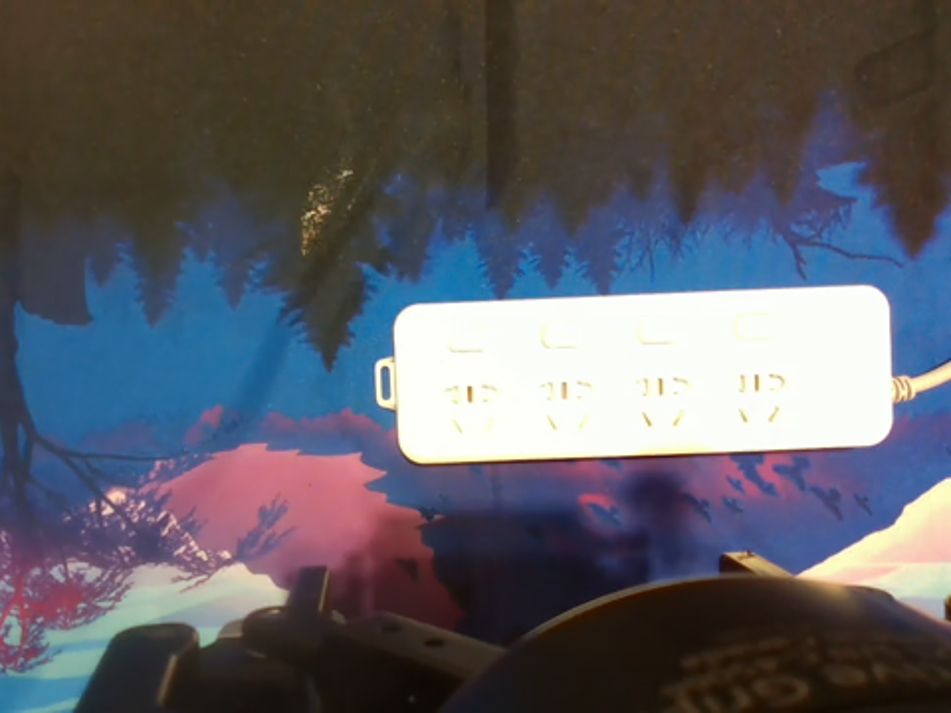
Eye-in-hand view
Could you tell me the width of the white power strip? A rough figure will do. 0.07 metres.
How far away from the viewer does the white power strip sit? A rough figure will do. 0.40 metres.
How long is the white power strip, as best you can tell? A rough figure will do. 0.23 metres.
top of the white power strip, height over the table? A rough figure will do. 0.03 metres.
